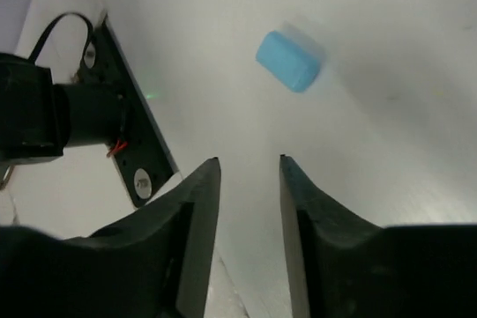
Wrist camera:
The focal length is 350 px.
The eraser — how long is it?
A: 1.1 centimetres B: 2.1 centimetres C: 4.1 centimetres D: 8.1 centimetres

C: 4.1 centimetres

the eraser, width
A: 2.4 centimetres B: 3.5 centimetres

A: 2.4 centimetres

